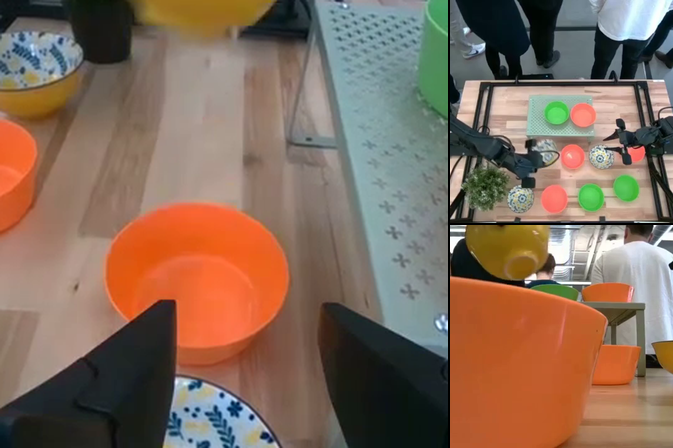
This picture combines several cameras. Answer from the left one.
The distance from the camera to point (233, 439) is 23.3 cm.
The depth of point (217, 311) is 32.6 cm.
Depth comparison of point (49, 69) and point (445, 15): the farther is point (49, 69).
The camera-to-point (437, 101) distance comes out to 26.0 cm.
